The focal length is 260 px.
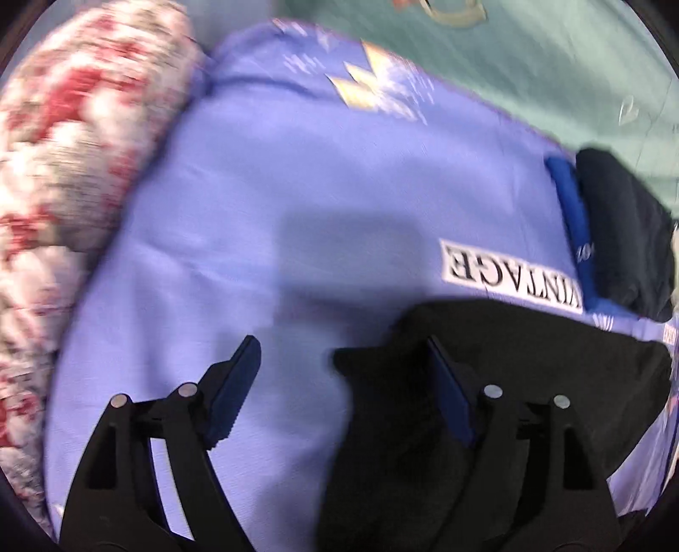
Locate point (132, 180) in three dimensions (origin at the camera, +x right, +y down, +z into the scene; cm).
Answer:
(-19.4, -8.5, 17.7)

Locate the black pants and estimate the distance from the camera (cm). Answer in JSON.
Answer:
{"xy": [523, 350], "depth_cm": 14.0}

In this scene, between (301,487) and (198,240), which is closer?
(301,487)

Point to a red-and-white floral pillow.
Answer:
[71,169]

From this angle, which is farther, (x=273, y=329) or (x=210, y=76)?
(x=210, y=76)

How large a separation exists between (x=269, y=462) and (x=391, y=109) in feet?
0.973

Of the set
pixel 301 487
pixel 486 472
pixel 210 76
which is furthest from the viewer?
pixel 210 76

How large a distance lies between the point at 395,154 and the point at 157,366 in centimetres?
23.4

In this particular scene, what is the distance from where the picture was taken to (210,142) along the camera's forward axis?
0.620ft

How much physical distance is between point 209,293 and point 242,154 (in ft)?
0.367

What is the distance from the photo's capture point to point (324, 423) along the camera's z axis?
133 mm

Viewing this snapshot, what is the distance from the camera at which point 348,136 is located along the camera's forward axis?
19.4cm

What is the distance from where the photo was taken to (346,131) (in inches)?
7.70

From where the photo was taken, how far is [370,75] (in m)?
0.221

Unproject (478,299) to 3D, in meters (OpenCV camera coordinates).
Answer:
(0.094, 0.019, 0.157)

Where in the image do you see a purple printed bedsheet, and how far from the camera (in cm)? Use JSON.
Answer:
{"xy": [296, 191], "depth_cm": 17.6}

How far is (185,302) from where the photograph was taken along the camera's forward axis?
0.493 feet

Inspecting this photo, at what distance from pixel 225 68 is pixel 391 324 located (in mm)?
295

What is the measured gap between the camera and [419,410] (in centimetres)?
13.0

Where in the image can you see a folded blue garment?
(572,221)

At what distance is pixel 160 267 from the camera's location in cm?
15.4
